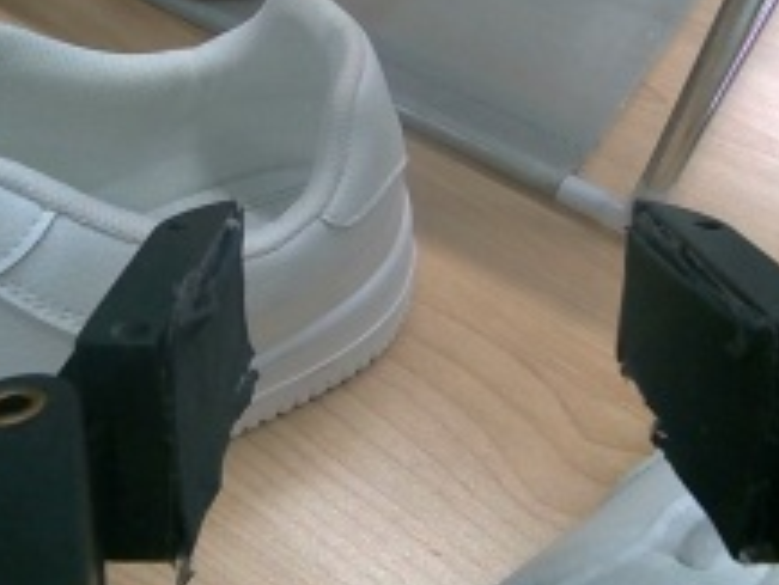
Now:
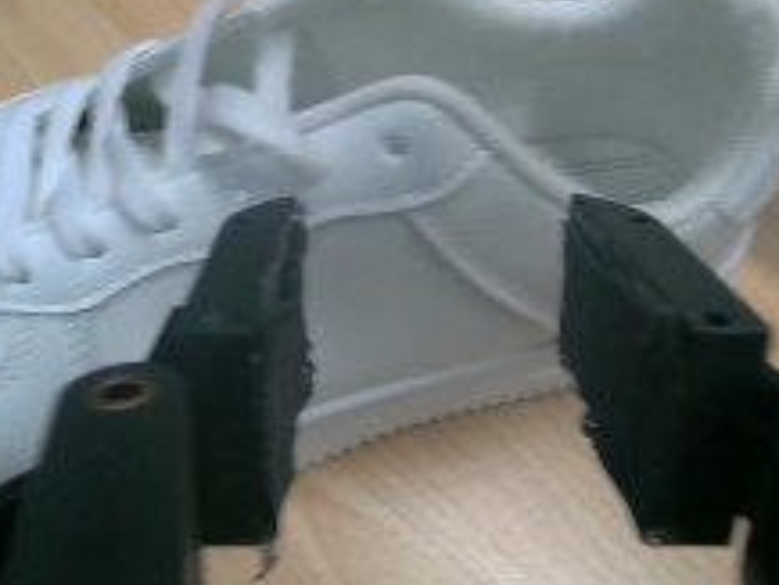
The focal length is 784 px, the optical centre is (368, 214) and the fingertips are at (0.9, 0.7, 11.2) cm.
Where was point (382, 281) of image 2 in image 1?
out of view
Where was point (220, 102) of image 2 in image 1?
out of view
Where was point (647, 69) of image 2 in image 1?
[278, 99]
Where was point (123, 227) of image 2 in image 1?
out of view
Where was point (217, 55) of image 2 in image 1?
out of view
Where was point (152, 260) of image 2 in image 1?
out of view
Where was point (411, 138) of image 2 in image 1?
out of view
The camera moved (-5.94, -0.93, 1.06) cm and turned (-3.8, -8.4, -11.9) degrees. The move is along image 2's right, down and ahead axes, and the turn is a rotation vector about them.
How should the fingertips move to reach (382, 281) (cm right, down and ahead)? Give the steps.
In image 1: out of view, so can't triangulate
Depth by eye: about 15.8 cm
Right of the camera = (x - centre x) * depth / focal length = (382 - 368) * 15.8 / 784 = 0.3 cm
Down from the camera = (y - centre y) * depth / focal length = (281 - 214) * 15.8 / 784 = 1.4 cm
From the fingertips = (right, down, depth) - fingertips = (0.3, 1.4, 15.8) - (0.9, 0.7, 11.2) = (-0.6, 0.7, 4.6) cm
Would closing now pinch that exact spot? no
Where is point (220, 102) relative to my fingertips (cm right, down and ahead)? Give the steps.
In image 1: out of view, so can't triangulate
Depth by eye: about 14.8 cm
Right of the camera = (x - centre x) * depth / focal length = (220 - 368) * 14.8 / 784 = -2.8 cm
Down from the camera = (y - centre y) * depth / focal length = (102 - 214) * 14.8 / 784 = -2.1 cm
From the fingertips = (right, down, depth) - fingertips = (-2.8, -2.1, 14.8) - (0.9, 0.7, 11.2) = (-3.7, -2.8, 3.6) cm
Would closing now pinch that exact spot? no
